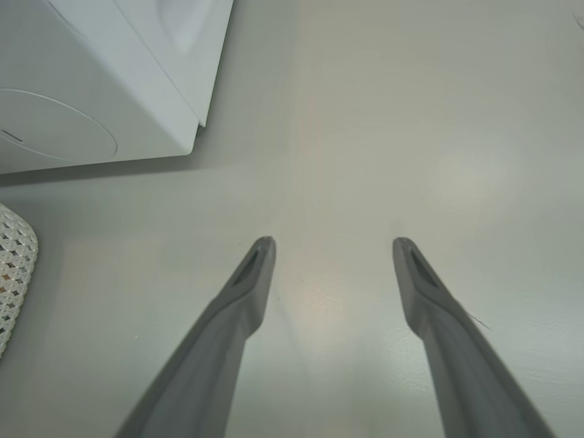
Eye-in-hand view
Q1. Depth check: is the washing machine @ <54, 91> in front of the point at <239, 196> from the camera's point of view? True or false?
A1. True

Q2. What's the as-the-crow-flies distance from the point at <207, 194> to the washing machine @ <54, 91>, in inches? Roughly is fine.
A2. Around 6 inches

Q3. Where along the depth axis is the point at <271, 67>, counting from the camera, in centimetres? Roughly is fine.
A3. Around 40 centimetres

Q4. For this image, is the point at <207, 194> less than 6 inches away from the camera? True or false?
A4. False

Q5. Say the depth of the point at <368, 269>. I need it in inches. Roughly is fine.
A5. Around 10 inches

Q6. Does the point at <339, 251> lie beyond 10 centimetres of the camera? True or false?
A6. True

